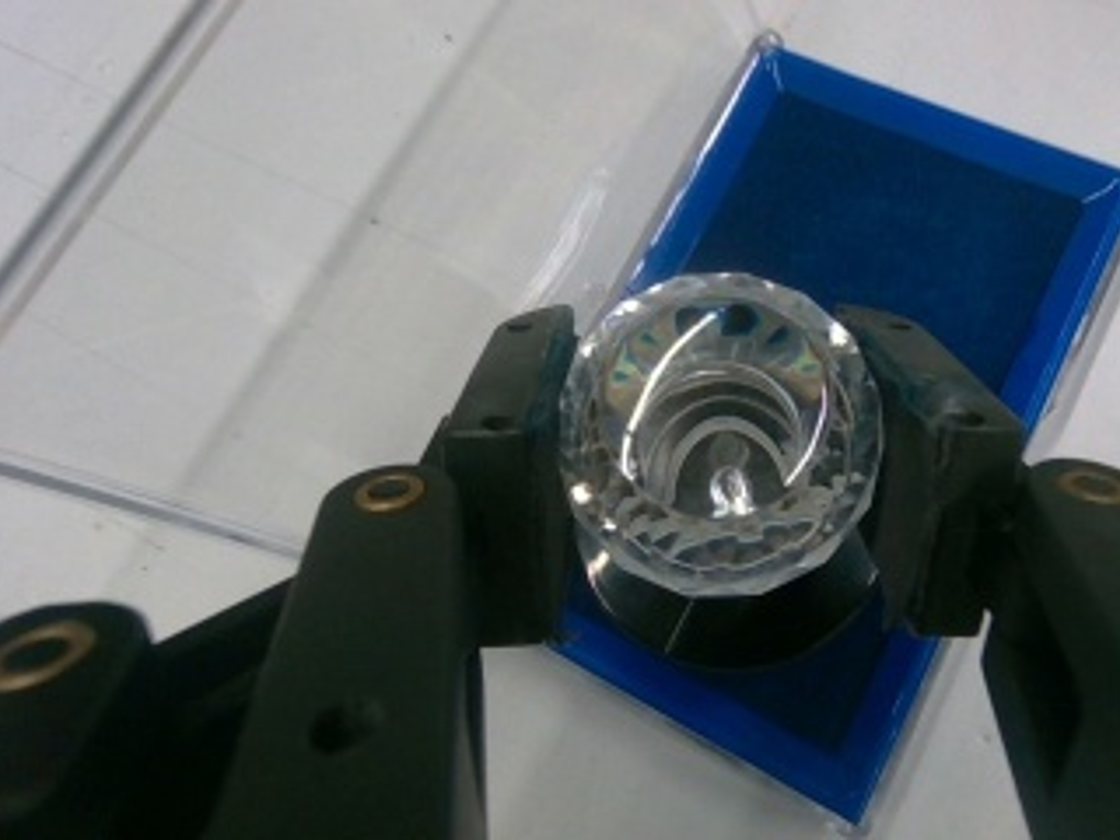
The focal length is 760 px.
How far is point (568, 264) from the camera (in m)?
0.176
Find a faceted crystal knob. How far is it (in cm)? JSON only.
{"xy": [719, 397], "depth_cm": 9.6}
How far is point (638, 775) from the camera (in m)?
0.147
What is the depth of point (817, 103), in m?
0.161
